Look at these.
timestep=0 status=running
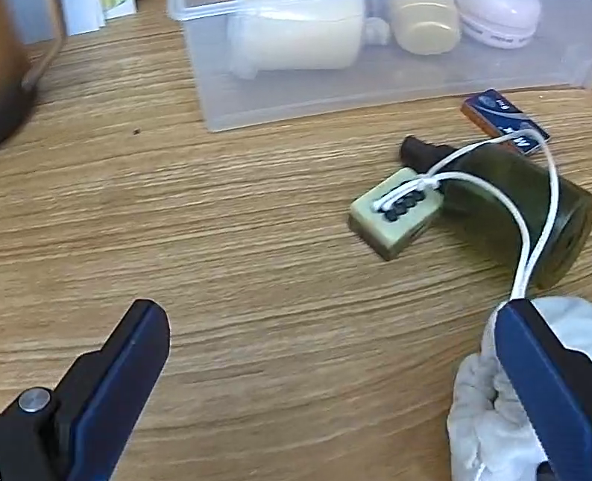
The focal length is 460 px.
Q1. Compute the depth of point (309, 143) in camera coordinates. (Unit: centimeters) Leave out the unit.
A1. 22.3

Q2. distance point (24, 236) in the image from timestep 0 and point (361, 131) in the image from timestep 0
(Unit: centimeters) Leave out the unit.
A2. 17.7

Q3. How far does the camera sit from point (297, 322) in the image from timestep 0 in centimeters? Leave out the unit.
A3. 17.4

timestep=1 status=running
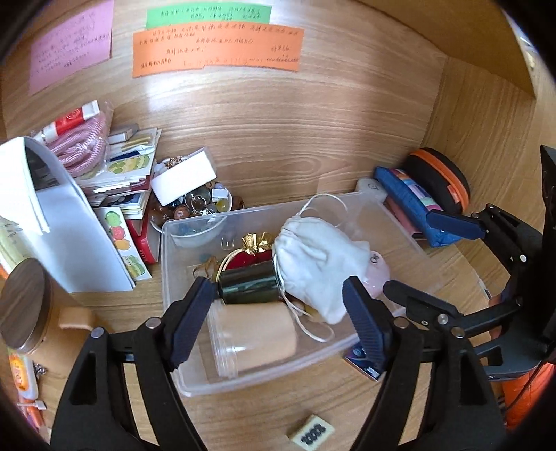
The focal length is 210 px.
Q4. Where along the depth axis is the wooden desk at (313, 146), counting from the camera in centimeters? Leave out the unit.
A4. 31.9

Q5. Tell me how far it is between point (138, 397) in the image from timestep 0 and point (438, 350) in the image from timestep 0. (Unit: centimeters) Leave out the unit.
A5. 11.5

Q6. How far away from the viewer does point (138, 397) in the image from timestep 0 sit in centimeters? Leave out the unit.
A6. 9.4

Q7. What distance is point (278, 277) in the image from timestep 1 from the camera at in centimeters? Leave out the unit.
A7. 20.0

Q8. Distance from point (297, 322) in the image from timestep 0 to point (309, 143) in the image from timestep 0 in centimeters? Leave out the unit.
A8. 9.4

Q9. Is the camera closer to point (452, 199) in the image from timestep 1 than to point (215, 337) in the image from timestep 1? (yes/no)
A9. No

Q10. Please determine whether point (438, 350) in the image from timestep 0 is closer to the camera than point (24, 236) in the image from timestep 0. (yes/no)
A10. Yes

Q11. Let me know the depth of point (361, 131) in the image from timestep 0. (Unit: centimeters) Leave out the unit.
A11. 22.8

